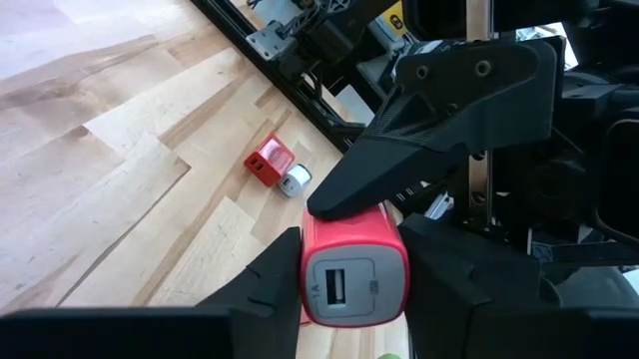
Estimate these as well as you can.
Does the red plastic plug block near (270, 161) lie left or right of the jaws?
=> left
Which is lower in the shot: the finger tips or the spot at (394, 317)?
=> the spot at (394, 317)
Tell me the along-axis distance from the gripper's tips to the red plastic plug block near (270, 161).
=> 0.28 meters
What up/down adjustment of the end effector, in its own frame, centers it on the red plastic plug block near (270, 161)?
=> 0.05 meters down
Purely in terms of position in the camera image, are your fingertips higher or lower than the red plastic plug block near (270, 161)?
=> lower
